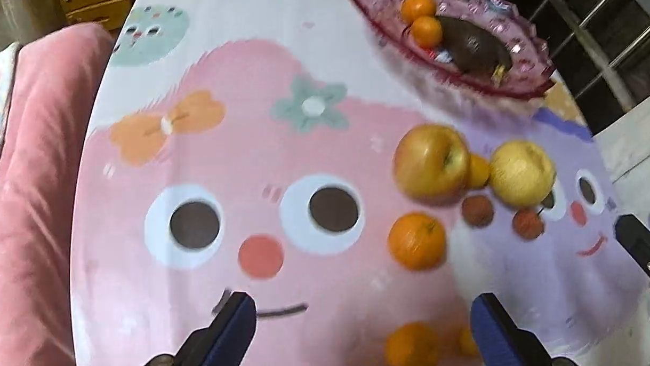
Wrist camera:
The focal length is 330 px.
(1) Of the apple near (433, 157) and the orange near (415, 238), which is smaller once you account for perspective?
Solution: The orange.
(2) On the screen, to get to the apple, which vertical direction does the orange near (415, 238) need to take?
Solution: Up.
